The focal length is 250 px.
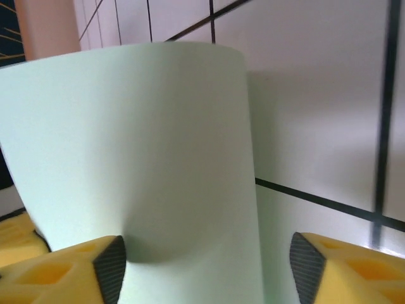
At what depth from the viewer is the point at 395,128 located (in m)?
0.09

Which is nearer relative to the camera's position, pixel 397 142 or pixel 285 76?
pixel 397 142

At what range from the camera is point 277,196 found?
13.7 cm

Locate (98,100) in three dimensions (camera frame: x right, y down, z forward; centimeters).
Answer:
(-3.4, -1.7, 8.1)

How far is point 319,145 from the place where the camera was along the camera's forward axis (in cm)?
11.1

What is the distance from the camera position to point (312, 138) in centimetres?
11.3

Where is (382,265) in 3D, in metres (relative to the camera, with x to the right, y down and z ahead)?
(0.049, 0.030, 0.067)

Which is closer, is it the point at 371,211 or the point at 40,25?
the point at 371,211

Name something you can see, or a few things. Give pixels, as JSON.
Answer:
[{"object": "curved sheet", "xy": [146, 159]}]

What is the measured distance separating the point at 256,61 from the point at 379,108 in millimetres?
65

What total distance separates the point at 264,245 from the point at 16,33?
66.2cm

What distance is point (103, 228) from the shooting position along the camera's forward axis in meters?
0.10

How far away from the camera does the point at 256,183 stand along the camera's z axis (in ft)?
0.49

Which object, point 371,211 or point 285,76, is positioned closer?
point 371,211

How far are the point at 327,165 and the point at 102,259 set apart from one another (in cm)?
9.6

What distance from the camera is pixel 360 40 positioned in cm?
9.0

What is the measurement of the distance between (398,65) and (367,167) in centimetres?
3.7

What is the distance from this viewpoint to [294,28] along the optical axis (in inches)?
4.36
